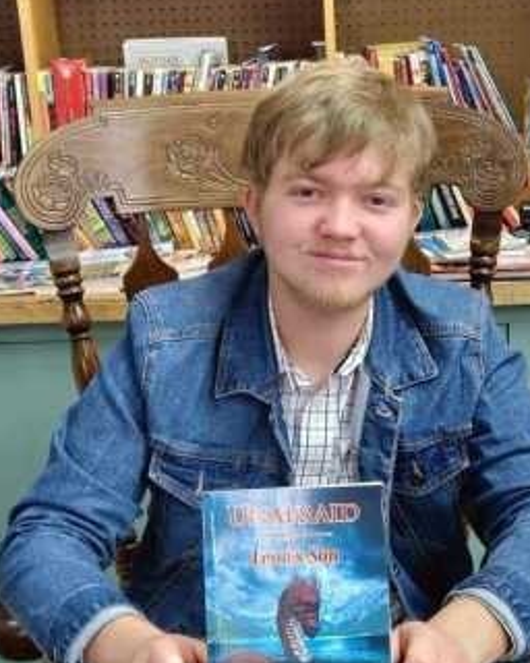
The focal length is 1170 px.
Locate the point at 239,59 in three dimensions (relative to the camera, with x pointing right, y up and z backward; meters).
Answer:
(-0.06, 0.64, -2.82)

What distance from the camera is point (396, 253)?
115 cm

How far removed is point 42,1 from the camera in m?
2.65

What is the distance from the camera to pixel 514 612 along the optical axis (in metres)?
1.02

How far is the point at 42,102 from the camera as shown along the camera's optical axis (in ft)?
8.32

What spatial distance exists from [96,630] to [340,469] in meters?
0.37

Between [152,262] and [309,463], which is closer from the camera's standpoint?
[309,463]

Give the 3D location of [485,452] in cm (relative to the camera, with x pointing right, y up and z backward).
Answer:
(23, -13, -122)

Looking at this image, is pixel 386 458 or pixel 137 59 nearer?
pixel 386 458

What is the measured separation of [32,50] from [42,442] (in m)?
0.85

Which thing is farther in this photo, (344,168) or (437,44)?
(437,44)

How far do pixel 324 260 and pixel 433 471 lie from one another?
10.7 inches

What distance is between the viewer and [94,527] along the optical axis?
1159mm

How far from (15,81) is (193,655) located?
6.24 feet

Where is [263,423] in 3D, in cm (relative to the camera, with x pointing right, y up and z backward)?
(0, -10, -123)

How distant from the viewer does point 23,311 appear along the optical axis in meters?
2.18

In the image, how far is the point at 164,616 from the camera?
1297 millimetres

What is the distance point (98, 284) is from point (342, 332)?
1102mm

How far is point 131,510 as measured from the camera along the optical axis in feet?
3.91

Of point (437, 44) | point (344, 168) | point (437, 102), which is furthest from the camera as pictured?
point (437, 44)

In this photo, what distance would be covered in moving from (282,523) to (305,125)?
0.43 meters

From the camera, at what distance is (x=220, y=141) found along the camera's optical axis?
57.6 inches

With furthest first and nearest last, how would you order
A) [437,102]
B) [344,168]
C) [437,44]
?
1. [437,44]
2. [437,102]
3. [344,168]
